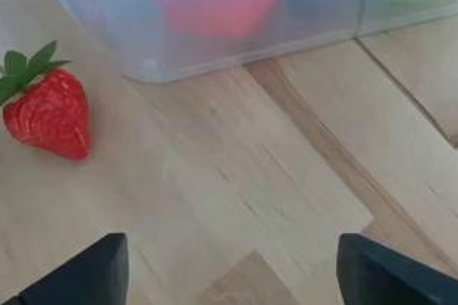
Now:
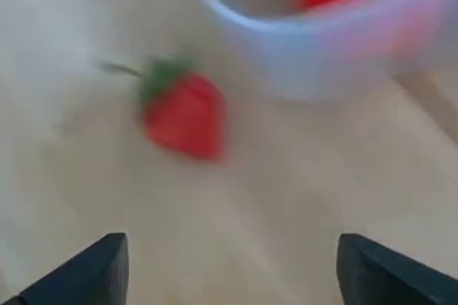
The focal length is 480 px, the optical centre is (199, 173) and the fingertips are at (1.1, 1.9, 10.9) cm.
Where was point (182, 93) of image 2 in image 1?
[44, 88]
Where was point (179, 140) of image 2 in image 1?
[47, 138]
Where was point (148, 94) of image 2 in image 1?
[13, 89]
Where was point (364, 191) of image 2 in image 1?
[228, 188]
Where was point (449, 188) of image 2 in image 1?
[304, 185]
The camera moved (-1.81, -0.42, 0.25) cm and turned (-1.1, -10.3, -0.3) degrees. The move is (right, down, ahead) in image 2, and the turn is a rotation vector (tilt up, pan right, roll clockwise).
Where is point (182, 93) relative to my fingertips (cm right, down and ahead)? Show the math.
Match in image 1: (44, 88)
Lens distortion: small
With the camera's turn undone = (44, 88) rotated by (1.1, 10.3, 0.3) degrees = (135, 81)
Parallax in x = 135 − 182 = -47 px
Pixels from centre = 135 − 199 = -64 px
Depth = (focal length × move right − pixels from centre × move ahead) ÷ parallax = (480 × (-1.81) − (-64) × 0.25) ÷ (-47) = (-868.8 − (-16)) ÷ (-47) = -852.8 ÷ (-47) = 18.1 cm
Right of the camera = (x − centre x) × depth ÷ focal length = (182 − 199) × 18.1 ÷ 480 = -0.6 cm
Down from the camera = (y − centre y) × depth ÷ focal length = (93 − 173) × 18.1 ÷ 480 = -3.0 cm
From the fingertips = (right, down, depth) − fingertips = (-0.6, -3.0, 18.1) − (1.1, 1.9, 10.9) = (-1.7, -4.9, 7.2) cm
If I closed now, would that point be between the fingertips? no
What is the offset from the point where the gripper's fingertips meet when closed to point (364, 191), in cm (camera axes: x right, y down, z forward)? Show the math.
Match in image 1: (228, 188)
Lens distortion: small
With the camera's turn undone = (228, 188) rotated by (1.1, 10.3, 0.3) degrees = (316, 179)
Parallax in x = 316 − 364 = -48 px
Pixels from centre = 316 − 199 = 117 px
Depth = (focal length × move right − pixels from centre × move ahead) ÷ parallax = (480 × (-1.81) − 117 × 0.25) ÷ (-48) = (-868.8 − 29.25) ÷ (-48) = -898.05 ÷ (-48) = 18.7 cm
Right of the camera = (x − centre x) × depth ÷ focal length = (364 − 199) × 18.7 ÷ 480 = 6.4 cm
Down from the camera = (y − centre y) × depth ÷ focal length = (191 − 173) × 18.7 ÷ 480 = 0.7 cm
From the fingertips = (right, down, depth) − fingertips = (6.4, 0.7, 18.7) − (1.1, 1.9, 10.9) = (5.3, -1.2, 7.8) cm
If I closed now, would that point be between the fingertips? no
